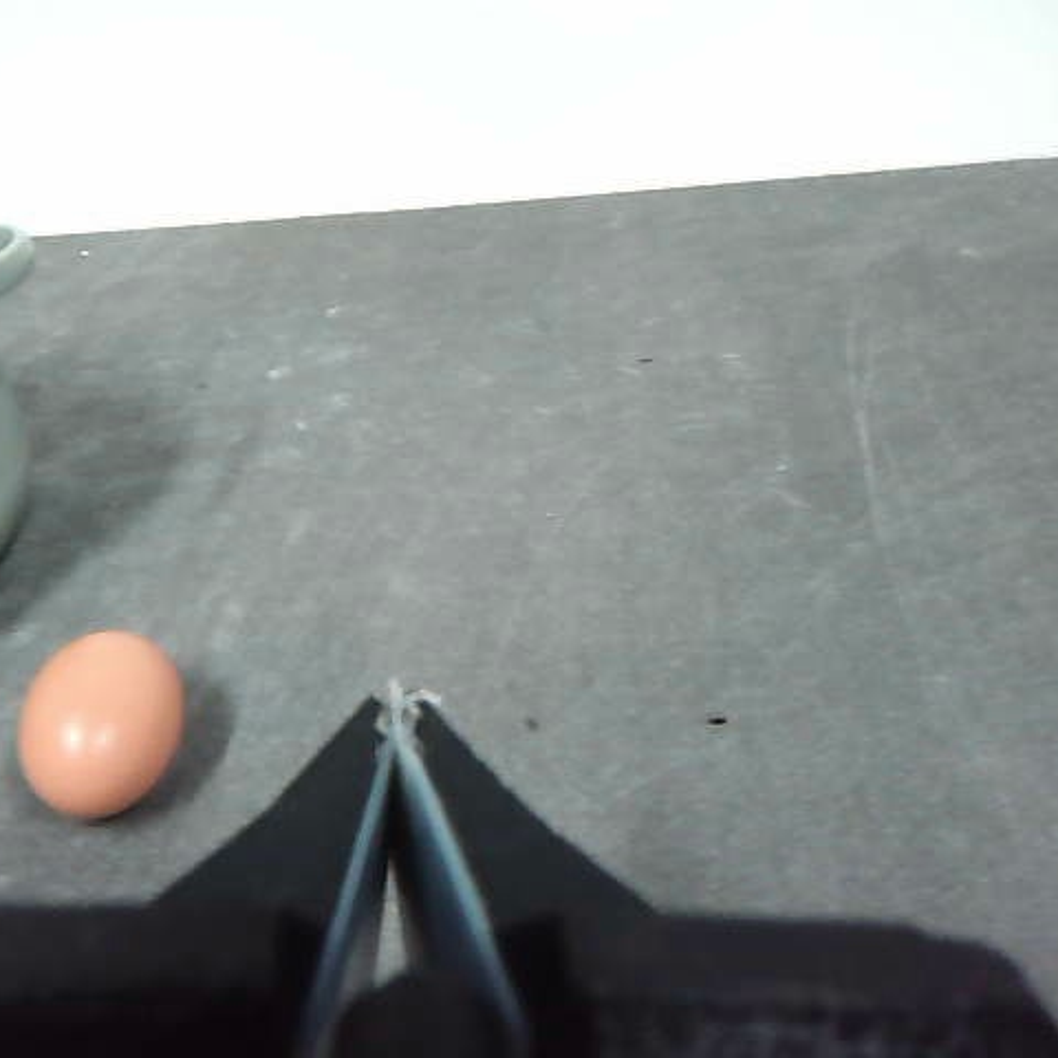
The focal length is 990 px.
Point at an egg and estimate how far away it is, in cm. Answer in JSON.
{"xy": [102, 715], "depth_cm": 26.3}
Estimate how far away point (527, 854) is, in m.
0.089
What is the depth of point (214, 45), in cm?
67.9
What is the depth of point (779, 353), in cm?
46.8
